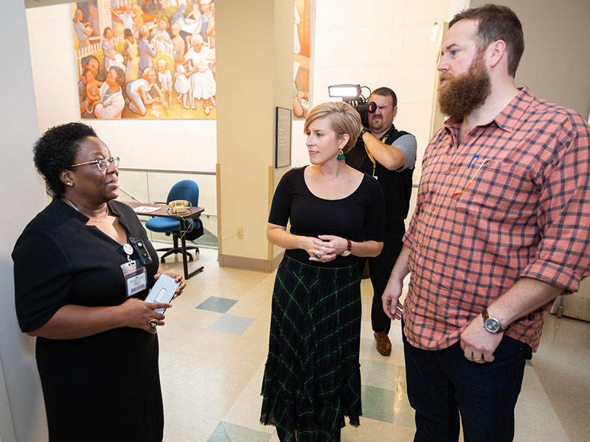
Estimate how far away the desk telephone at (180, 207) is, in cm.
421.1
